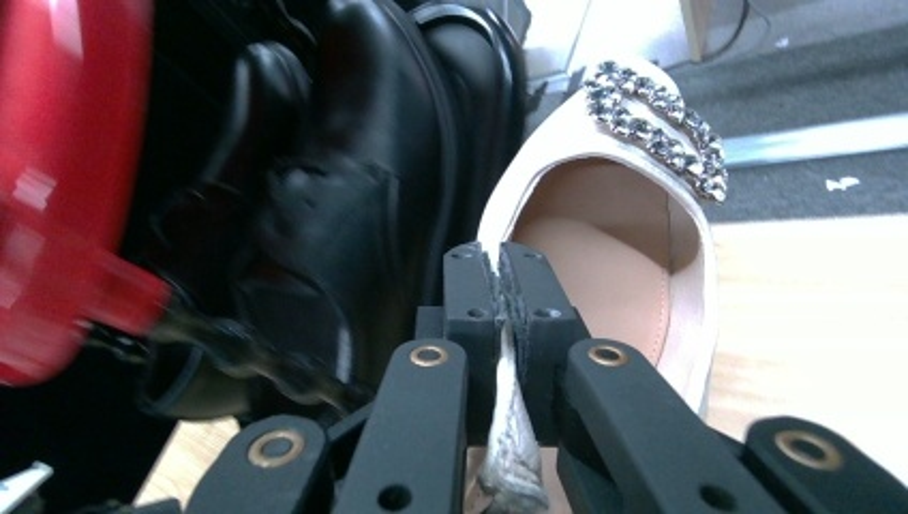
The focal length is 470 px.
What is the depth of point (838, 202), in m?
0.94
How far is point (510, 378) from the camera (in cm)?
8.5
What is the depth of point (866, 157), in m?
0.96
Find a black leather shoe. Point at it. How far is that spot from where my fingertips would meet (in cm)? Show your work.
Where the fingertips would meet: at (489, 292), depth ≈ 11.2 cm
Black leather shoe: at (345, 273), depth ≈ 23.0 cm
Ahead = object depth − fingertip depth = 23.0 − 11.2 = 11.8 cm
Right of the fingertips ≈ -6.1 cm
Down from the fingertips ≈ -0.1 cm
Straight-line distance = √(ahead² + right² + down²) = √(11.8² + (-6.1)² + (-0.1)²) = 13.3 cm
